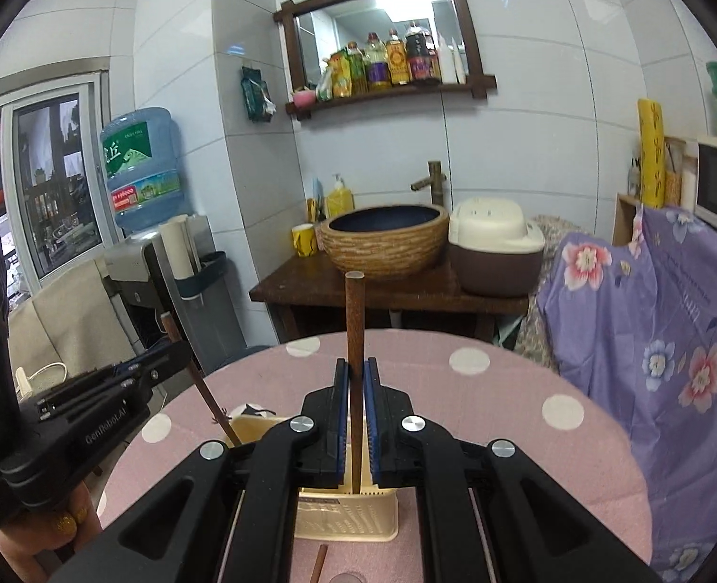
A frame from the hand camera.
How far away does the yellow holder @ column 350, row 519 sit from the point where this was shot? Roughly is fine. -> Approximately 19 centimetres.
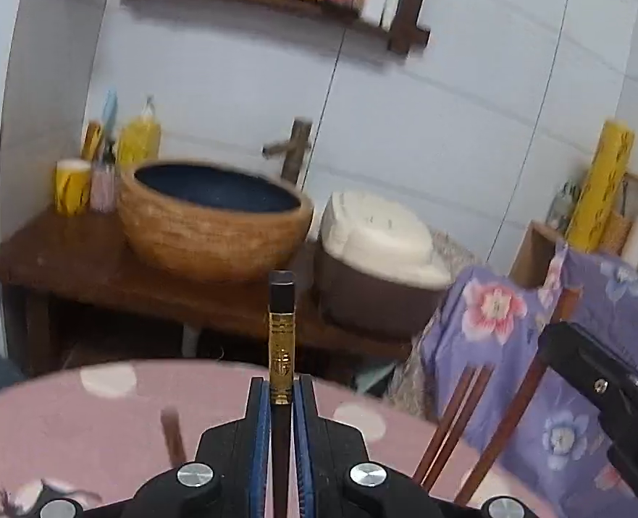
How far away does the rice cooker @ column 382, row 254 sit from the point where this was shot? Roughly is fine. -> Approximately 68 centimetres.
